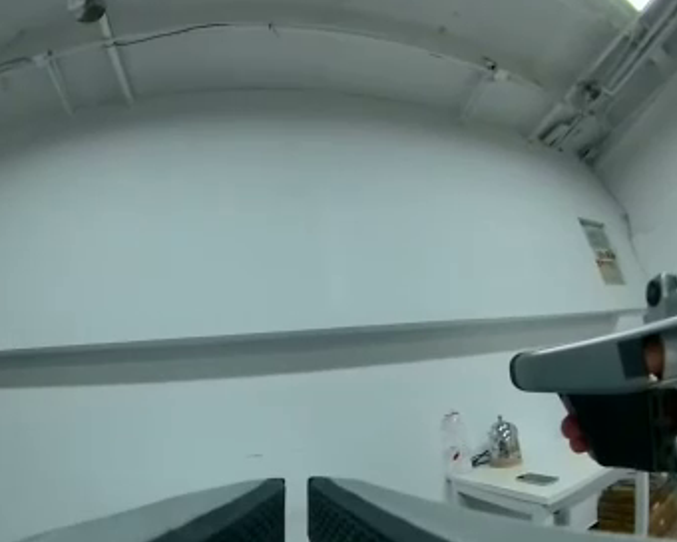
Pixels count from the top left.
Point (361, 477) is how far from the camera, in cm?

111.0 centimeters

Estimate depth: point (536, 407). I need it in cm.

148.1 centimeters

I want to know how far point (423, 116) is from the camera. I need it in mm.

2145 millimeters

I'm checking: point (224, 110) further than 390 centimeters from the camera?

nope

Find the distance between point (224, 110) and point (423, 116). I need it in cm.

136.3 centimeters

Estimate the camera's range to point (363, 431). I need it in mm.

1209 millimeters

